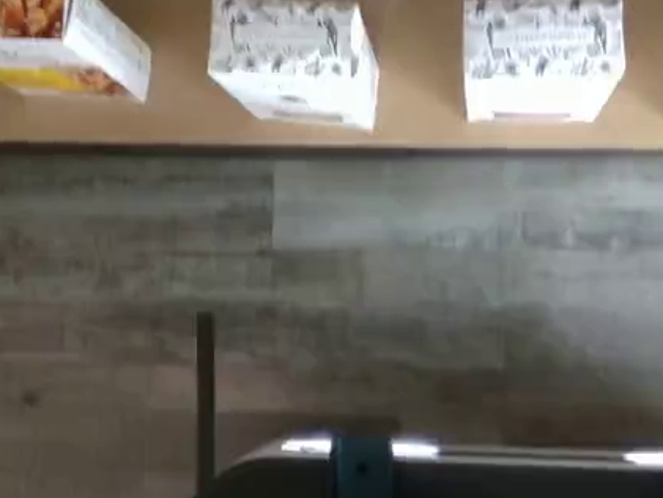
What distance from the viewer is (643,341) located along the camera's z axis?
0.944 metres

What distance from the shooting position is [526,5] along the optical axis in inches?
28.98

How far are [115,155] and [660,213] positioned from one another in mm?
580

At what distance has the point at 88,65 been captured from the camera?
84.5 cm

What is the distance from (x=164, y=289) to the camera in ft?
3.373

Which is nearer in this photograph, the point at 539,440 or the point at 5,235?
the point at 539,440

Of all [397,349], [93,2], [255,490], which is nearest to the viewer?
[255,490]

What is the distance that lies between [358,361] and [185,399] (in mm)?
191

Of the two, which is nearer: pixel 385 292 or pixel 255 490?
pixel 255 490

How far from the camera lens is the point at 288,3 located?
76.4cm

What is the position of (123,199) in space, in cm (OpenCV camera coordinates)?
(-22.8, -5.4, 104.3)

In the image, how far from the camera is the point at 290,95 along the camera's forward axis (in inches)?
32.66

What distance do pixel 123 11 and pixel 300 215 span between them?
276 millimetres

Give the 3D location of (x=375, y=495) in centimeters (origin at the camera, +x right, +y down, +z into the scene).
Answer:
(2.9, 16.2, 62.6)

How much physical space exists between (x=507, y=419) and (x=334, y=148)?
1.088ft

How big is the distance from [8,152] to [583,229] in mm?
631

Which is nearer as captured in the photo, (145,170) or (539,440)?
(539,440)

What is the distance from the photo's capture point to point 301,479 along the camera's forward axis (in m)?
0.659

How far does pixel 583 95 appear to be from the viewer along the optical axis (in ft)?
2.584

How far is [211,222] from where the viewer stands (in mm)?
1025

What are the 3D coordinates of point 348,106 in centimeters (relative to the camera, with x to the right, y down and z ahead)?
(1.6, -12.8, 85.1)

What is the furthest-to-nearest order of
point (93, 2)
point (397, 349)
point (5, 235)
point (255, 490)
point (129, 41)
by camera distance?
point (5, 235), point (397, 349), point (129, 41), point (93, 2), point (255, 490)

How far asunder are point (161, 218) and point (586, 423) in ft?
1.620
